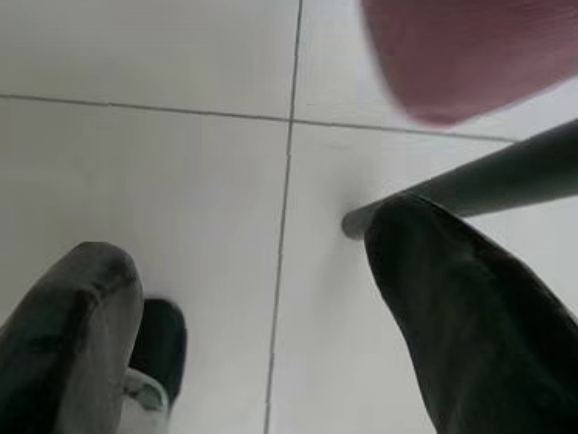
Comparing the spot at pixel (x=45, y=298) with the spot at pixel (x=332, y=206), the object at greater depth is the spot at pixel (x=332, y=206).
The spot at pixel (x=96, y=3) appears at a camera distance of 63.8 cm.
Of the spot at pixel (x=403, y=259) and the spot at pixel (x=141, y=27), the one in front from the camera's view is the spot at pixel (x=403, y=259).
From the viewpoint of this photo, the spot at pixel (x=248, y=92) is 64.7 cm away.
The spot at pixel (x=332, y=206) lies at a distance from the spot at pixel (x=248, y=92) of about 14.5 cm.
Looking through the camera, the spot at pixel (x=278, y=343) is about 62.7 cm away.
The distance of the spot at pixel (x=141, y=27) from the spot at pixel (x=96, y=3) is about 5.4 cm.
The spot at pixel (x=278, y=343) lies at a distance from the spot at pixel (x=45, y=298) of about 56.7 cm.
